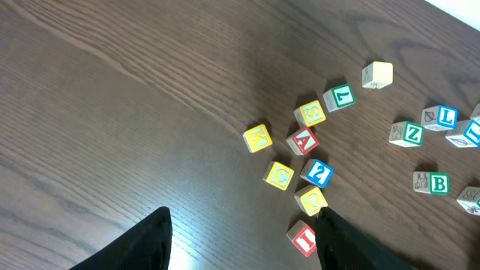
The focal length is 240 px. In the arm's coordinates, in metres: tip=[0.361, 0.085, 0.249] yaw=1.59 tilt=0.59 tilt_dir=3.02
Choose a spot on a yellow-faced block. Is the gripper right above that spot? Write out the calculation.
Yellow-faced block: at (309, 113)
Going straight down, the gripper lands at: (223, 181)
Gap right in the image ~ 0.117 m
Gap up in the image ~ 0.096 m
Image right, in the arm's axes = (cos(yaw), sin(yaw)) = (cos(1.59), sin(1.59)) = (-0.019, 1.000)
Image up, in the arm's axes = (-sin(yaw), cos(yaw)) = (-1.000, -0.019)
Move = gap right * image right + gap up * image up = 0.117 * (-0.019, 1.000) + 0.096 * (-1.000, -0.019) = (-0.098, 0.115) m
Target = tip + move = (0.361, 0.085) + (-0.098, 0.115) = (0.263, 0.200) m
Length of the move = sqrt((-0.098)**2 + 0.115**2) = 0.151 m
Lined up (within 0.02 m)? 0.151 >= 0.02, so no
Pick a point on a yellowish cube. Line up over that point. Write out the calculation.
Yellowish cube: at (257, 138)
Going straight down, the gripper lands at: (223, 181)
Gap right in the image ~ 0.044 m
Gap up in the image ~ 0.059 m
Image right, in the arm's axes = (cos(yaw), sin(yaw)) = (cos(1.59), sin(1.59)) = (-0.019, 1.000)
Image up, in the arm's axes = (-sin(yaw), cos(yaw)) = (-1.000, -0.019)
Move = gap right * image right + gap up * image up = 0.044 * (-0.019, 1.000) + 0.059 * (-1.000, -0.019) = (-0.060, 0.043) m
Target = tip + move = (0.361, 0.085) + (-0.060, 0.043) = (0.301, 0.128) m
Length of the move = sqrt((-0.060)**2 + 0.043**2) = 0.074 m
Lined up before the move (within 0.02 m)? 0.074 >= 0.02, so no
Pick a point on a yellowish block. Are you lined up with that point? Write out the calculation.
Yellowish block: at (377, 73)
Going straight down, the gripper lands at: (223, 181)
Gap right in the image ~ 0.219 m
Gap up in the image ~ 0.158 m
Image right, in the arm's axes = (cos(yaw), sin(yaw)) = (cos(1.59), sin(1.59)) = (-0.019, 1.000)
Image up, in the arm's axes = (-sin(yaw), cos(yaw)) = (-1.000, -0.019)
Move = gap right * image right + gap up * image up = 0.219 * (-0.019, 1.000) + 0.158 * (-1.000, -0.019) = (-0.162, 0.216) m
Target = tip + move = (0.361, 0.085) + (-0.162, 0.216) = (0.199, 0.301) m
Length of the move = sqrt((-0.162)**2 + 0.216**2) = 0.270 m
Lined up (within 0.02 m)? 0.270 >= 0.02, so no
